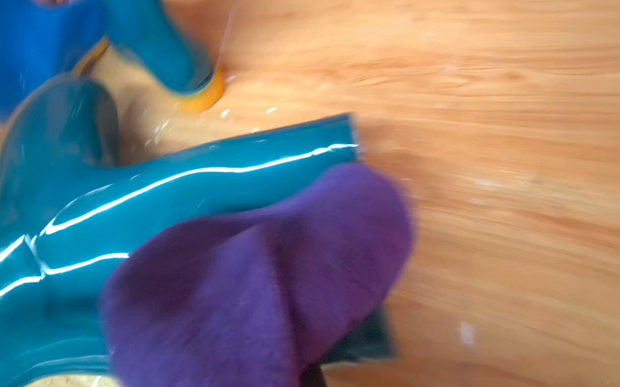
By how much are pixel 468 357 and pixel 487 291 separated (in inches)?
1.55

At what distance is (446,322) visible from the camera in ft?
0.623

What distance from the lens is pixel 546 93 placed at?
0.765 ft

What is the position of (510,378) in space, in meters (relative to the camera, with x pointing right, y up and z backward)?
(0.112, -0.098, -0.176)

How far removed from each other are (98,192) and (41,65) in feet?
0.759

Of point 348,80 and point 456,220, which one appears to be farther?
point 348,80

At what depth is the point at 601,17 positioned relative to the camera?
24.9 cm

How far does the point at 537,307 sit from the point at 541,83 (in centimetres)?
16.1

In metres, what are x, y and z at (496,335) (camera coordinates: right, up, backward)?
(0.110, -0.079, -0.184)

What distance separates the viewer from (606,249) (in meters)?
0.191

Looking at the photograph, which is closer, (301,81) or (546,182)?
(546,182)

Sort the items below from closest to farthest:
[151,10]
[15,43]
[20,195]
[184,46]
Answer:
[20,195]
[151,10]
[184,46]
[15,43]

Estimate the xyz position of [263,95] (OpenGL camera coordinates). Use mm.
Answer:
(-50, 95, -281)

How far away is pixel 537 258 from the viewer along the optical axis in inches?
7.67

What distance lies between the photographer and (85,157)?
19.4 centimetres

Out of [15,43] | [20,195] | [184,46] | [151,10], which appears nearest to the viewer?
[20,195]

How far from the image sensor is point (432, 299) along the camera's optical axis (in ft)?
0.642

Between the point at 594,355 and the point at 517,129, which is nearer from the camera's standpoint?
the point at 594,355

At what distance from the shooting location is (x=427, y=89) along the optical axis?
0.827 feet

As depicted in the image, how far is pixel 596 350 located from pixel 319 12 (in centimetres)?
33.8

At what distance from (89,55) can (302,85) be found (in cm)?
28.1

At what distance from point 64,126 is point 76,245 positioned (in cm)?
10.1

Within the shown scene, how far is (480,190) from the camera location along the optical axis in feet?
0.706
